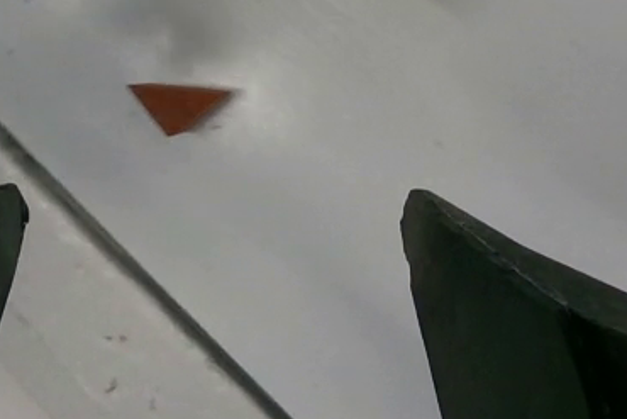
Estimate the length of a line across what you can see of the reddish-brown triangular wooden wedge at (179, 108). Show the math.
Physical size ≈ 3.0 cm
Opposite edges: (177, 133), (181, 84)
Size in the image = sqrt((181 - 177)^2 + (133 - 84)^2) = 49 px
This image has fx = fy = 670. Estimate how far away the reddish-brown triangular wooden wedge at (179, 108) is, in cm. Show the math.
Depth = focal length * physical size / size in the image = 670 * 3.0 / 49 = 41.0 cm
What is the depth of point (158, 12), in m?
0.434
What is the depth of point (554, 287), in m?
0.088
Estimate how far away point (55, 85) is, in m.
0.464
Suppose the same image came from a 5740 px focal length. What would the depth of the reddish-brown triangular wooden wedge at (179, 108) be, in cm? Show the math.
Depth = focal length * physical size / size in the image = 5740 * 3.0 / 49 = 351.4 cm
